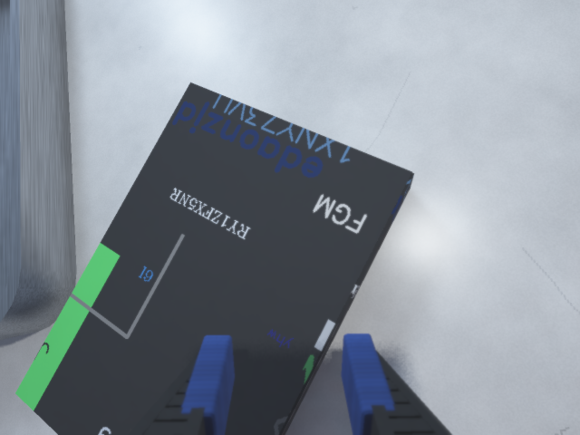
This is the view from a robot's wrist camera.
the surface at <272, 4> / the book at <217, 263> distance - 0.162 m.
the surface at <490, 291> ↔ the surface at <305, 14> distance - 0.180 m.
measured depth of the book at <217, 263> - 0.164 m.
